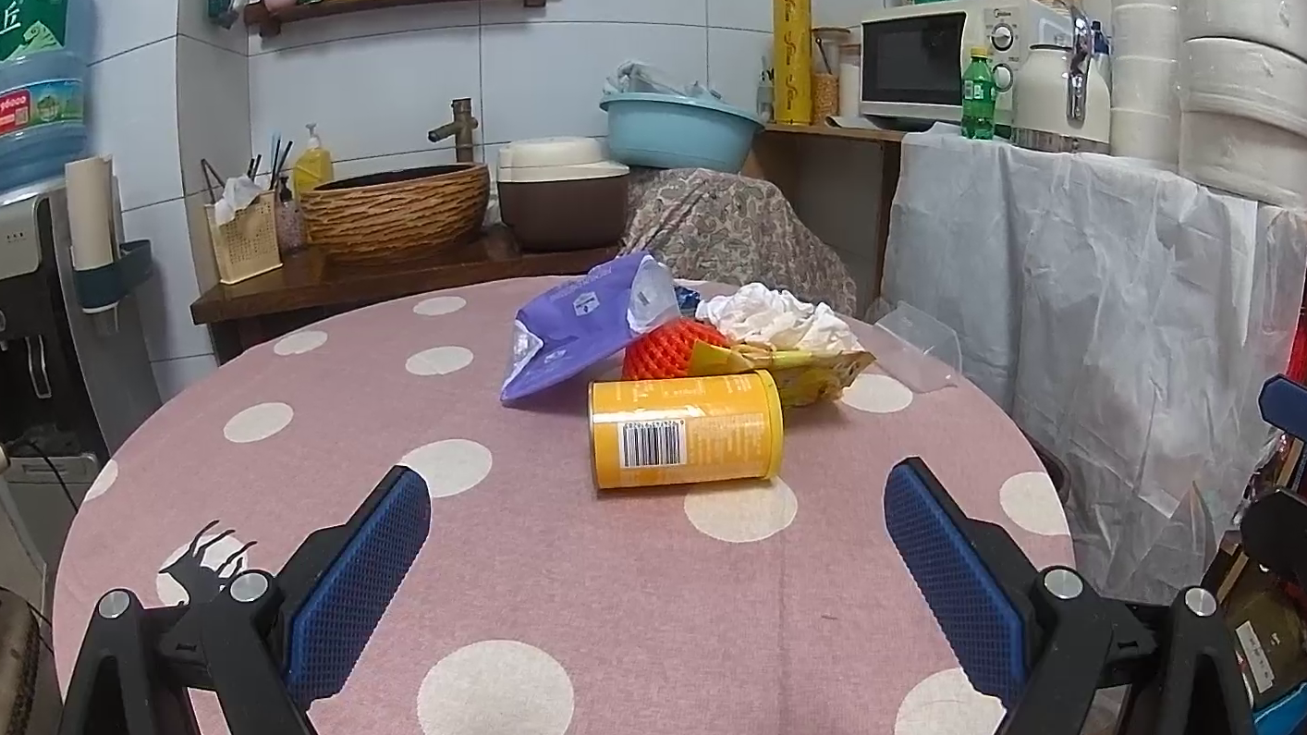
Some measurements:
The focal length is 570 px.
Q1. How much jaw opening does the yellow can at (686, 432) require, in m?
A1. The yellow can at (686, 432): about 0.065m.

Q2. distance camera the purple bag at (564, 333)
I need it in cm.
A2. It's about 44.6cm away.

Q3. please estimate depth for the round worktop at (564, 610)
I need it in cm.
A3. Somewhere near 24.7cm.

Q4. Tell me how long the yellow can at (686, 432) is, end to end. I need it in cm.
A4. About 11.1cm.

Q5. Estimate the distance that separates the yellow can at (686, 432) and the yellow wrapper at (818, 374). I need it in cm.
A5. Roughly 12.2cm in a straight line.

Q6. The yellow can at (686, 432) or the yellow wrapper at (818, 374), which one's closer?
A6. The yellow can is closer.

